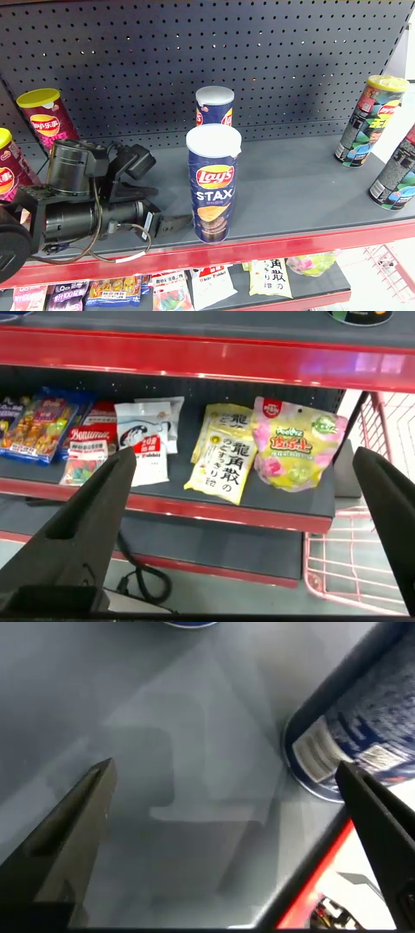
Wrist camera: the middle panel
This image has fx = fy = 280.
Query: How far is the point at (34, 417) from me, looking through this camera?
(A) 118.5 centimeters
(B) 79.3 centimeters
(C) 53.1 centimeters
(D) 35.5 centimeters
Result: B
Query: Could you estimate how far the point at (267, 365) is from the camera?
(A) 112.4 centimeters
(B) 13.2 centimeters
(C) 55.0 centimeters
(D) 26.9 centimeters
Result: D
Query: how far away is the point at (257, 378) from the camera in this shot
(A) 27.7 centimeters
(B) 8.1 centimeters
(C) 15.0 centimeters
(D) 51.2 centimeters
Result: A
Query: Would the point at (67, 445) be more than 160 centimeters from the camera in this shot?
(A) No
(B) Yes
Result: A
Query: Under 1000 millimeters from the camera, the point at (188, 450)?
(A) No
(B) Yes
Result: B
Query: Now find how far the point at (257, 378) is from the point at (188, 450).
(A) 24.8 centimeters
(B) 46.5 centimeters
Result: B
